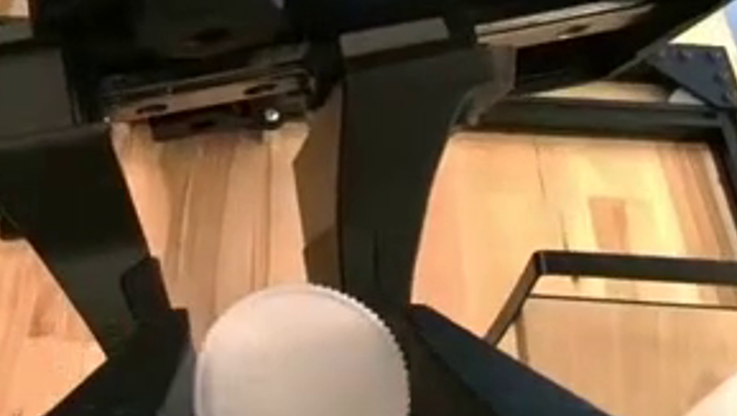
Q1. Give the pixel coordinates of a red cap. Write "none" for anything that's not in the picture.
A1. none

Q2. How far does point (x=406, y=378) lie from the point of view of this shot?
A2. 9.6 cm.

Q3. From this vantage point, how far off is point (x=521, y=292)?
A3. 35.8 cm.

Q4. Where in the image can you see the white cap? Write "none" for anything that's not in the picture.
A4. (x=302, y=389)

